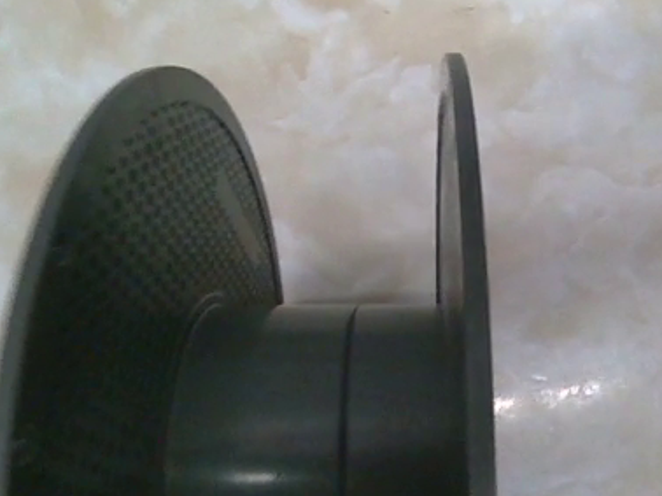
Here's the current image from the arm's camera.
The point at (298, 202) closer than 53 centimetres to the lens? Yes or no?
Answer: yes
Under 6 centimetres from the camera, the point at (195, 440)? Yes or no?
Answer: no
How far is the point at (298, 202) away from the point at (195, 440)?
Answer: 17 centimetres
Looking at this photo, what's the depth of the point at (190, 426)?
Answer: 15 centimetres
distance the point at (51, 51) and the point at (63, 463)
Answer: 26 centimetres
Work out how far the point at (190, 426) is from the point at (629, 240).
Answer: 21 centimetres
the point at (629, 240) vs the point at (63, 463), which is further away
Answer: the point at (629, 240)
